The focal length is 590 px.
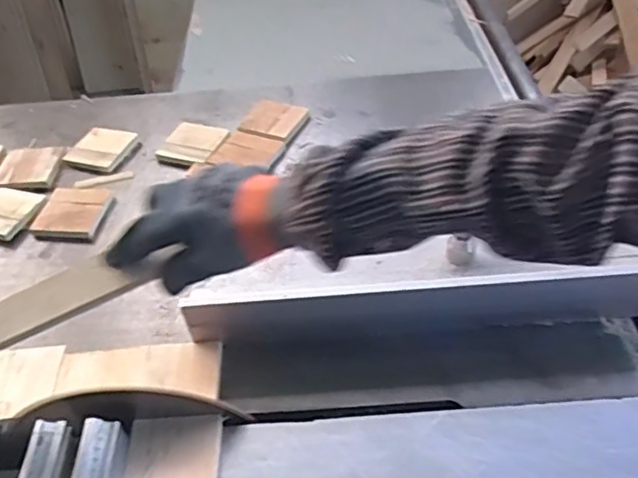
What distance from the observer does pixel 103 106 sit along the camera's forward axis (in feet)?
3.461

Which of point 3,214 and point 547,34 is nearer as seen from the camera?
point 3,214

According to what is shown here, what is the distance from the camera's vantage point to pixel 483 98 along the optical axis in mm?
984

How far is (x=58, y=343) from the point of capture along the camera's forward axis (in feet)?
2.272

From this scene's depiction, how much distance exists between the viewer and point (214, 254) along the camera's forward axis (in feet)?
1.493

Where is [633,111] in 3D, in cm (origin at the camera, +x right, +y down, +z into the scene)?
(17.4, -7.1, 32.9)

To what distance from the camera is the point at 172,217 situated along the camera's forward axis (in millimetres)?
449

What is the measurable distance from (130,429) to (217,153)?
0.451 meters

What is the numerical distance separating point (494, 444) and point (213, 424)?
0.280 meters

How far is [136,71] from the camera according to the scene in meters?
2.425

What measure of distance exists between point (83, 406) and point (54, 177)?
17.30 inches

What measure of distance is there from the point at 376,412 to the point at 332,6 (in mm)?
931

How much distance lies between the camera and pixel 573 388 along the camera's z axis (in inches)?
24.46

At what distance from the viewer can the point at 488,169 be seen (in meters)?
0.377

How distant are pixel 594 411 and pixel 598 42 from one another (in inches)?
68.89

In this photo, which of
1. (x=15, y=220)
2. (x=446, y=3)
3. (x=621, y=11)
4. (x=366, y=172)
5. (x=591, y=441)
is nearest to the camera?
(x=366, y=172)

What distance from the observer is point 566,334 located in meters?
0.665

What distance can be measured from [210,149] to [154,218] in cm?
47.9

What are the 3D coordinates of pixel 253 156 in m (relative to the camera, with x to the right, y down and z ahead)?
(-0.098, -0.124, 0.891)

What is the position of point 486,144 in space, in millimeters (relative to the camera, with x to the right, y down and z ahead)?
(107, -60, 380)

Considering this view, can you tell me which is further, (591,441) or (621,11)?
(621,11)

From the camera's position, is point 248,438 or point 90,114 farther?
point 90,114

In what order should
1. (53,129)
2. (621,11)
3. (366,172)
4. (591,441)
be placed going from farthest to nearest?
(621,11)
(53,129)
(591,441)
(366,172)
